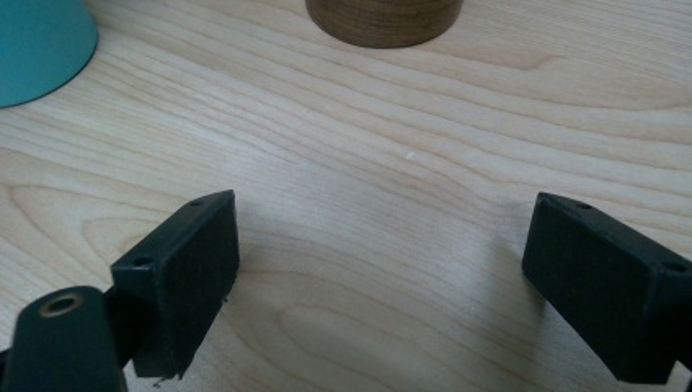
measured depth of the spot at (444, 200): 111mm
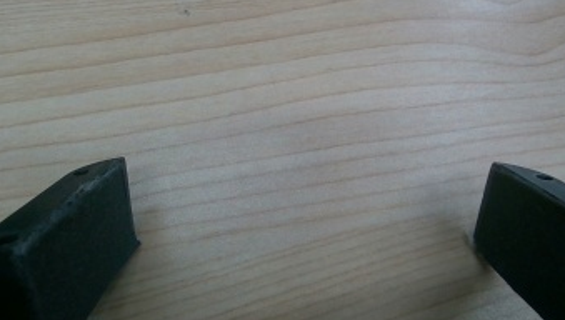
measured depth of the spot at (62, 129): 109mm
